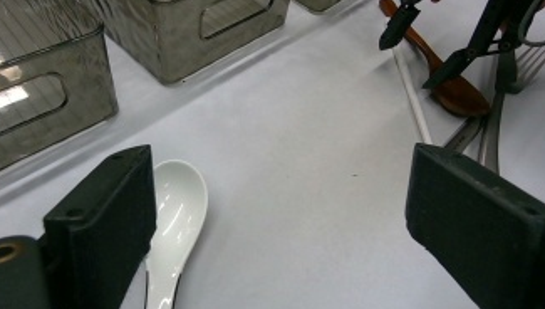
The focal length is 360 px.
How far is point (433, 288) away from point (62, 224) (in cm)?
22.9

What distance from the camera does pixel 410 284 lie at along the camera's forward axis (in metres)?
0.23

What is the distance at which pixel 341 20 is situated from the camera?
38.2cm

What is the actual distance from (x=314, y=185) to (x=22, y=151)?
0.19m

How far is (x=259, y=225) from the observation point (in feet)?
0.77

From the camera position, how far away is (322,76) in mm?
327

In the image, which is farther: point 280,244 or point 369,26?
point 369,26

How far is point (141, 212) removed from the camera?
0.09m

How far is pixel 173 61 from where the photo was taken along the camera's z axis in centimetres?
27.1

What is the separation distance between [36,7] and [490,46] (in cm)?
38.6

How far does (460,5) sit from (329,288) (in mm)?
387

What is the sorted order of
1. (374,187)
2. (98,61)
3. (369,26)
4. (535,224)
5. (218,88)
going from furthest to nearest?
(369,26) → (218,88) → (374,187) → (98,61) → (535,224)

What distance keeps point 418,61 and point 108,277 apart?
0.36m

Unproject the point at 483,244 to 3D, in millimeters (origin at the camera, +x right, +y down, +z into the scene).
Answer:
(43, 18, 76)

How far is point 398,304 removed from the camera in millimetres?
223

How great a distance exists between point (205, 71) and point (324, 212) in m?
0.15

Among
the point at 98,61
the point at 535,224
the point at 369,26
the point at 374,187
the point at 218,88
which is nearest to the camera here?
the point at 535,224

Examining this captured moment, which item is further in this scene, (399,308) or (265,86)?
(265,86)

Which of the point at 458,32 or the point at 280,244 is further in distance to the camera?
the point at 458,32

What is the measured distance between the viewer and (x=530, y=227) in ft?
0.22

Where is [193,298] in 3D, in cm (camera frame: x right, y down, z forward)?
(-4.4, 8.0, 20.3)

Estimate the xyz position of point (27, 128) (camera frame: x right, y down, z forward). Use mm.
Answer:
(-150, -16, 212)

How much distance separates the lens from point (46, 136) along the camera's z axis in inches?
8.92
